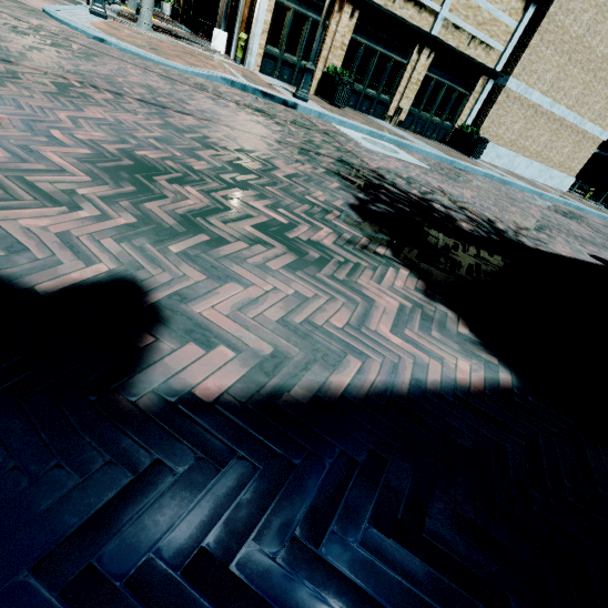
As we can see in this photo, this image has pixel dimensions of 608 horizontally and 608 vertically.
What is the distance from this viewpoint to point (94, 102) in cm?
372

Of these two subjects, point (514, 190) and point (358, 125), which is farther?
point (514, 190)

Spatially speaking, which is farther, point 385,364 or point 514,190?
point 514,190

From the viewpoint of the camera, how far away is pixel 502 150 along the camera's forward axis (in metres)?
19.7

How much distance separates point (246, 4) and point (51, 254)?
17449 mm

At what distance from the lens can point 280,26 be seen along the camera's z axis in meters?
13.4

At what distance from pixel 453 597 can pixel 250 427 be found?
0.76 m

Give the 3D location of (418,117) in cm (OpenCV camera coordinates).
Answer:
(537, -874, 1723)

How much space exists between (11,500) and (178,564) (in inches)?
16.7

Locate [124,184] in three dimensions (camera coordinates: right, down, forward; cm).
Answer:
(-121, -80, 240)

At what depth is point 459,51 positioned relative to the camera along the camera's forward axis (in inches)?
617

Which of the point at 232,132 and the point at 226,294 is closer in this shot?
the point at 226,294

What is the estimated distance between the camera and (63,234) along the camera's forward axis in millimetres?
1722

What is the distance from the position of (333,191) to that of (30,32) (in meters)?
5.68

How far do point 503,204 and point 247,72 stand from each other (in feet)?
30.9

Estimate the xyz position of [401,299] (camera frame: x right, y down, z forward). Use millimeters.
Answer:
(656, -29, 2432)

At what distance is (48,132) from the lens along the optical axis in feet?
8.77

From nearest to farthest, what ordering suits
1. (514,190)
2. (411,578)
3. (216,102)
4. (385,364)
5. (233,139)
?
(411,578)
(385,364)
(233,139)
(216,102)
(514,190)

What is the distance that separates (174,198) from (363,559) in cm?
237

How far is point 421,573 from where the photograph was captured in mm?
1003

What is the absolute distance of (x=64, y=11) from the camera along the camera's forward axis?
8.78m

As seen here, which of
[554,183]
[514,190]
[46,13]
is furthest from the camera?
[554,183]

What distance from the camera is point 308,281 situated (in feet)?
7.19
